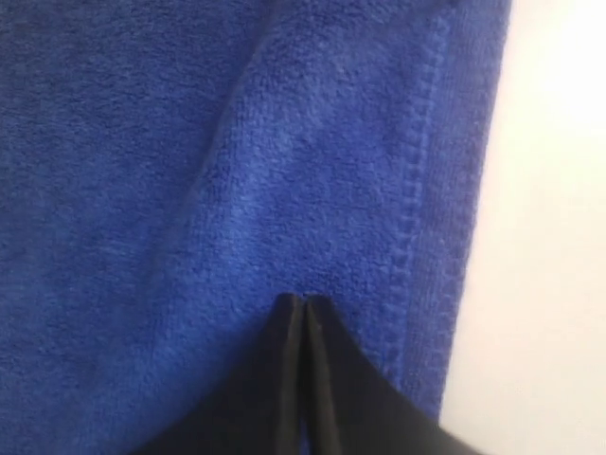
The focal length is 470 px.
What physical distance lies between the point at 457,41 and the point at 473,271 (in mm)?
59

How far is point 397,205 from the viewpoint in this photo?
117mm

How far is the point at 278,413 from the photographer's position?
0.222ft

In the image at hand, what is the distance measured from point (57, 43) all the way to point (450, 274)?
12.4cm

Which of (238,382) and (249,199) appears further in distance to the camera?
(249,199)

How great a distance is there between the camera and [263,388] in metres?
0.076

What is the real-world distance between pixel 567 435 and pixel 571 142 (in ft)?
0.241

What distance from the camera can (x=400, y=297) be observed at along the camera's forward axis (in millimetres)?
114

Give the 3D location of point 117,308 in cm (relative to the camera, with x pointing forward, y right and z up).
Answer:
(12.2, -4.8, -2.6)

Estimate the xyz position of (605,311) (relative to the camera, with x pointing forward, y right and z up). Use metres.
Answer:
(0.117, 0.076, -0.026)

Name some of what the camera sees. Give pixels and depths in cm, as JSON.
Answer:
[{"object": "soft ridge", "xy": [228, 161], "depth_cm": 11.5}]

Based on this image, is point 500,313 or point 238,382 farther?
point 500,313

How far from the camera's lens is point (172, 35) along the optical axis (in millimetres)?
132

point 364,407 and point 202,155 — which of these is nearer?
point 364,407

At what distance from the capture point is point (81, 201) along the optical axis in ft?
0.416

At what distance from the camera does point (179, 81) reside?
13.1 cm

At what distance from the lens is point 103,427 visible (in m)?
0.114

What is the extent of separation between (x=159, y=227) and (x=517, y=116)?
0.332ft
